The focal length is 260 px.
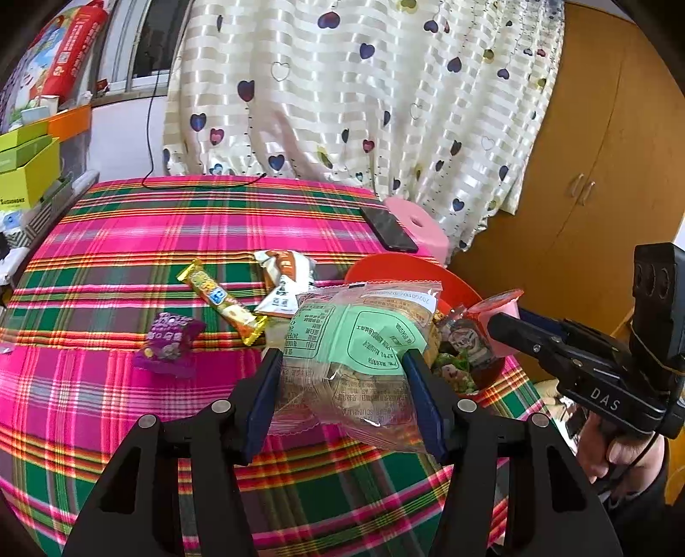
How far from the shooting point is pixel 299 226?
1.494ft

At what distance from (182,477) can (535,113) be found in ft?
4.167

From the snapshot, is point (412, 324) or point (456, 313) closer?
point (412, 324)

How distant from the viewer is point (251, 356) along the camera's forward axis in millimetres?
242

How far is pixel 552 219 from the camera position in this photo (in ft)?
2.343

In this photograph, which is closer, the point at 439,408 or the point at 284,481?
the point at 439,408

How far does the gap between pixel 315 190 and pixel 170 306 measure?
1.519 feet

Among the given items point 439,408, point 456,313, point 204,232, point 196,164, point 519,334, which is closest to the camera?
point 439,408

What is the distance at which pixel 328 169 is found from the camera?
67.0 centimetres

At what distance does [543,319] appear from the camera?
15.5 centimetres

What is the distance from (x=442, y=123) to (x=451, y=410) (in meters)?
0.879

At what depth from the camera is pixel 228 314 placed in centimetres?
24.9

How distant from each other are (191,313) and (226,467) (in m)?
0.247

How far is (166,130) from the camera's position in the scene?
1.581ft

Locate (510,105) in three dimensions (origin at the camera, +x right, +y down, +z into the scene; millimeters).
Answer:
(586, -629, 602)

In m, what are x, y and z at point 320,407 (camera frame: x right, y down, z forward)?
(-0.008, 0.050, 0.102)

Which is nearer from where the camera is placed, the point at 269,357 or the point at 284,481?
the point at 269,357

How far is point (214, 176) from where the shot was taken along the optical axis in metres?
0.541

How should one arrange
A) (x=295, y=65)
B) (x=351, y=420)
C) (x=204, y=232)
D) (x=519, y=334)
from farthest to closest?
(x=295, y=65)
(x=204, y=232)
(x=519, y=334)
(x=351, y=420)

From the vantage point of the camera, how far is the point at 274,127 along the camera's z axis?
1.834ft

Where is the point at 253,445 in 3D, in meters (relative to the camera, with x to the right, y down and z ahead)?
(-0.027, 0.049, 0.068)

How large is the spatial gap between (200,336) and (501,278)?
3.549ft

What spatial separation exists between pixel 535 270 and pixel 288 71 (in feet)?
3.380
